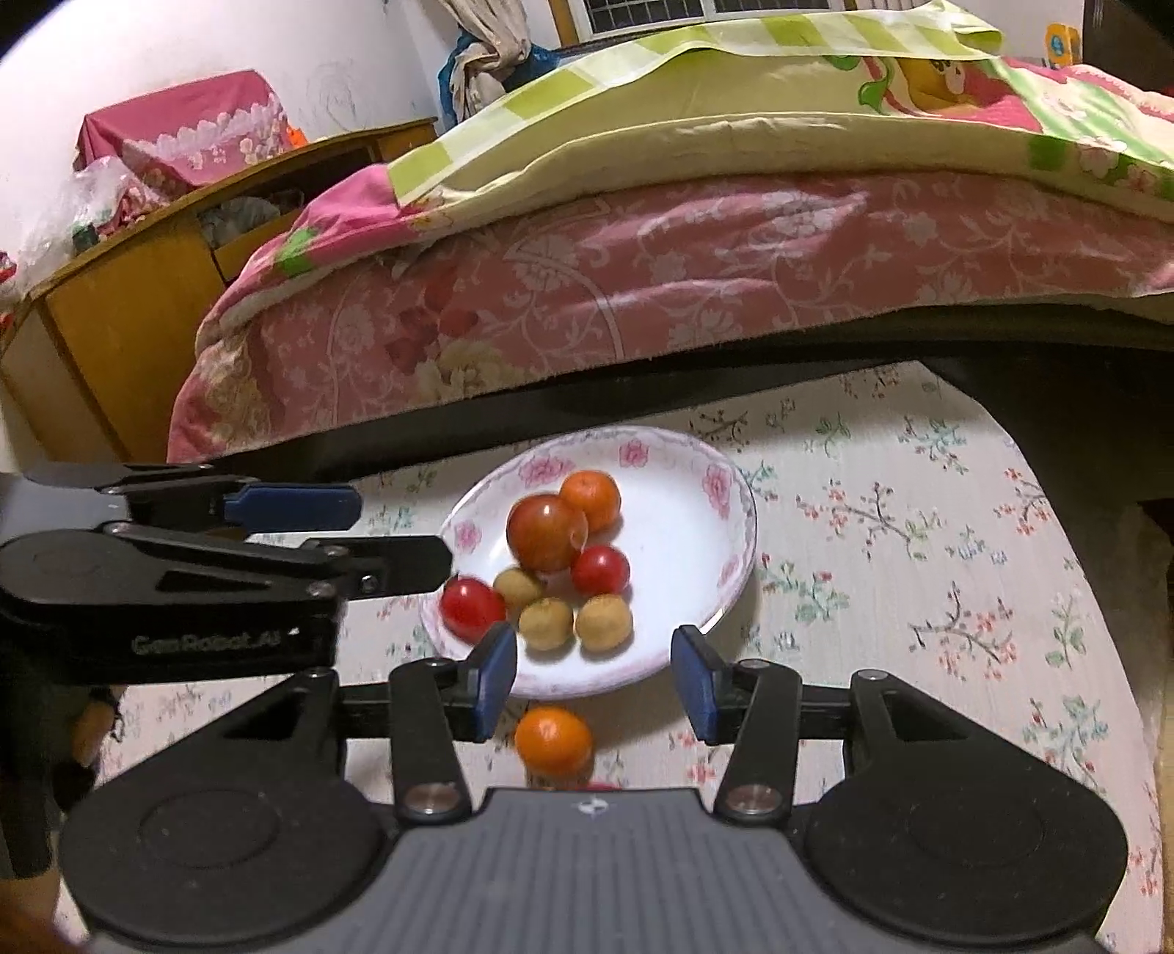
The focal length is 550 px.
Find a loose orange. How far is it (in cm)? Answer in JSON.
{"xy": [552, 740], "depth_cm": 20.6}
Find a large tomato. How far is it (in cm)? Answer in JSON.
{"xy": [545, 533], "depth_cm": 26.6}
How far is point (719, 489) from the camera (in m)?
0.28
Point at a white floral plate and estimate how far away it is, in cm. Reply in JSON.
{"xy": [683, 514], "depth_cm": 29.9}
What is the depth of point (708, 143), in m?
0.26
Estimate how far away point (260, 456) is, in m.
0.45
